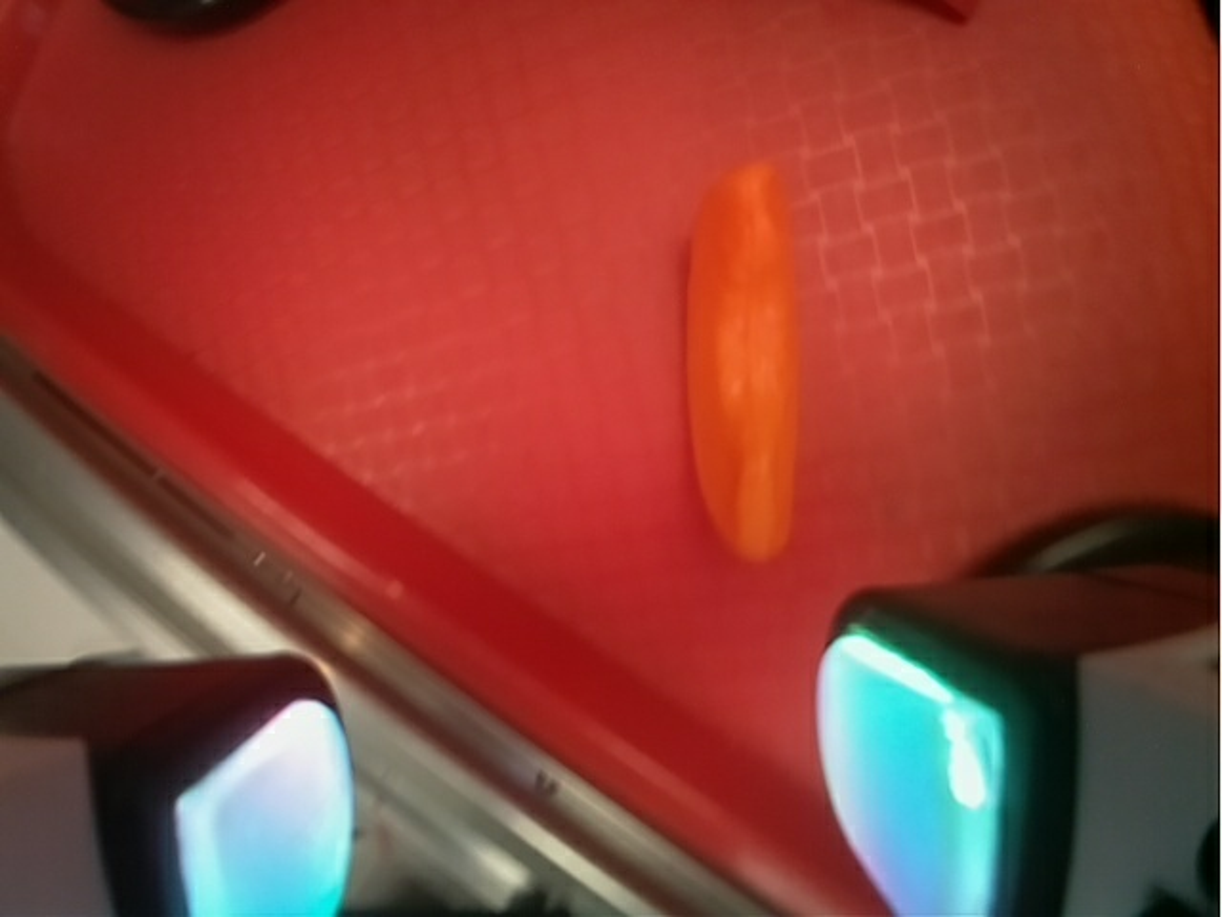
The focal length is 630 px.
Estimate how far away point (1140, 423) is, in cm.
10.5
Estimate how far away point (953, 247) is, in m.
0.108
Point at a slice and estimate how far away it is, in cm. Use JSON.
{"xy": [741, 381], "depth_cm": 9.9}
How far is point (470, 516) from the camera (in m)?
0.133
